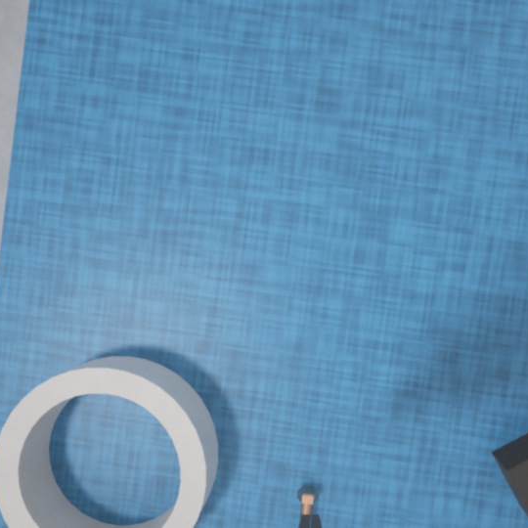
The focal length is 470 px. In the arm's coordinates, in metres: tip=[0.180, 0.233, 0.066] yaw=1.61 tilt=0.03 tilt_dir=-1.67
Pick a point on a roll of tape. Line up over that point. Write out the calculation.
Roll of tape: pixel (113, 374)
Where the gripper would land: (315, 434)
Error right in the image ≈ -0.093 m
Error up in the image ≈ 0.036 m
Image right, in the arm's axes = (cos(yaw), sin(yaw)) = (cos(1.61), sin(1.61)) = (-0.039, 0.999)
Image up, in the arm's axes = (-sin(yaw), cos(yaw)) = (-0.999, -0.039)
Move = error right × image right + error up × image up = -0.093 × (-0.039, 0.999) + 0.036 × (-0.999, -0.039) = (-0.032, -0.094) m
Goal = tip + move = (0.180, 0.233) + (-0.032, -0.094) = (0.148, 0.139) m
Length of the move = √((-0.032)² + (-0.094)²) = 0.099 m
Already lined up (within 0.02 m)? 0.099 ≥ 0.02, so no
